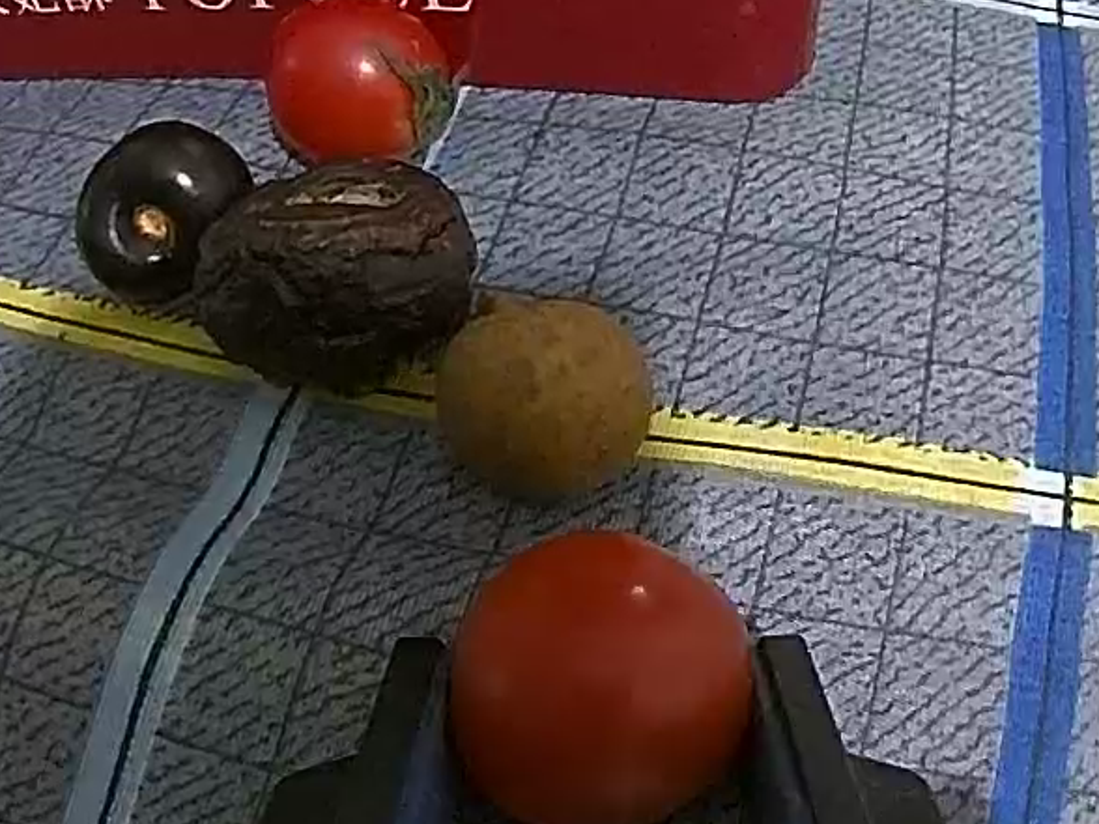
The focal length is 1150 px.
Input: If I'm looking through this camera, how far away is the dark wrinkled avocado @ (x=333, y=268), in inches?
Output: The estimated depth of the dark wrinkled avocado @ (x=333, y=268) from the camera is 5.3in.
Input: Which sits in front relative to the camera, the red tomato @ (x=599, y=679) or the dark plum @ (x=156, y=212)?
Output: Weighing the red tomato @ (x=599, y=679) against the dark plum @ (x=156, y=212) for camera distance, the nearer is the red tomato.
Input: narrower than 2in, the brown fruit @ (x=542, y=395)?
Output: yep
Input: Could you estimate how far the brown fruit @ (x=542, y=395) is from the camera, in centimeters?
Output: From where the picture was taken, the brown fruit @ (x=542, y=395) is about 13.2cm away.
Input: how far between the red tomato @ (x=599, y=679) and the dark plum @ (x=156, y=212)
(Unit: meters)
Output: The 3D distance between the red tomato @ (x=599, y=679) and the dark plum @ (x=156, y=212) comes to 0.094m.
